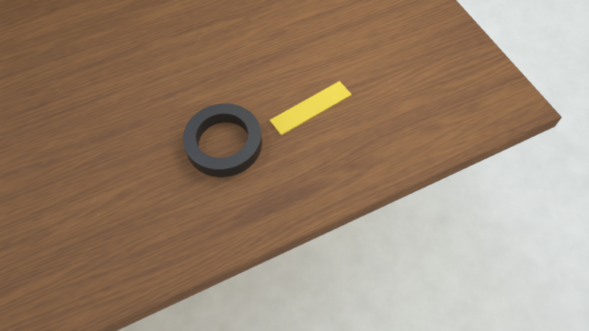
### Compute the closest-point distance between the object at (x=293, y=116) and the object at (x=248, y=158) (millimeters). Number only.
21

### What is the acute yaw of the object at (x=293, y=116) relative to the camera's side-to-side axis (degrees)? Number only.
34

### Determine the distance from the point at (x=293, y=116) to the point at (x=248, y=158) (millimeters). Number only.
107

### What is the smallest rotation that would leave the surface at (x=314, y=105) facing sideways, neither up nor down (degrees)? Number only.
90

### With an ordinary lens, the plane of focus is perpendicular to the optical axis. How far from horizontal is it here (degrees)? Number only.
29

